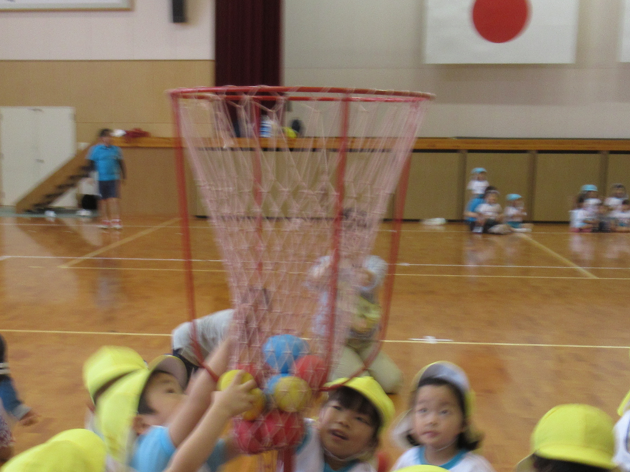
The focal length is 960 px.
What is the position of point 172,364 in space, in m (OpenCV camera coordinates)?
(-0.43, 0.39, 2.86)

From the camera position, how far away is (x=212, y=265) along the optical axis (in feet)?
38.4

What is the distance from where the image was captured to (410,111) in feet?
7.82

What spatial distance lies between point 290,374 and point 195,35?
647 inches

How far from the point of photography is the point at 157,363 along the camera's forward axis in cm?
281

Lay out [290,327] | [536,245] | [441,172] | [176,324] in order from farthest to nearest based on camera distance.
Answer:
[441,172]
[536,245]
[176,324]
[290,327]

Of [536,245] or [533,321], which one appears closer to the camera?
[533,321]

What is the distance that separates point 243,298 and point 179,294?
23.2ft

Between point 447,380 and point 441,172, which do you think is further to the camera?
point 441,172

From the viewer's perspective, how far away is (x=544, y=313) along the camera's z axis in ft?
29.0

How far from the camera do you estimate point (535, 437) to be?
93.1 inches

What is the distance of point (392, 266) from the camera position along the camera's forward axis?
229 cm

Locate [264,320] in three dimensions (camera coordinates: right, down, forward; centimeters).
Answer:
(-13, 21, 239)

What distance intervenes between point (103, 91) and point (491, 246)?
26.6 feet

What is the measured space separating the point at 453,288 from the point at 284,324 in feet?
26.0

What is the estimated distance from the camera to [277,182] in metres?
2.41

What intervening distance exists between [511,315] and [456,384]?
6.35m

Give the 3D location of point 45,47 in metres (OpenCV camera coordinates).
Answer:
(-5.07, -3.52, 18.23)

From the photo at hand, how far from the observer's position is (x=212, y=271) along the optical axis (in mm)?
11333

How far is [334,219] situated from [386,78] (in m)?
17.6

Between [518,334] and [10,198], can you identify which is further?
[10,198]

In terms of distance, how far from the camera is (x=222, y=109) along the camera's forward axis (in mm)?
2300

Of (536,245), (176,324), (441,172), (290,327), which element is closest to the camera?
(290,327)
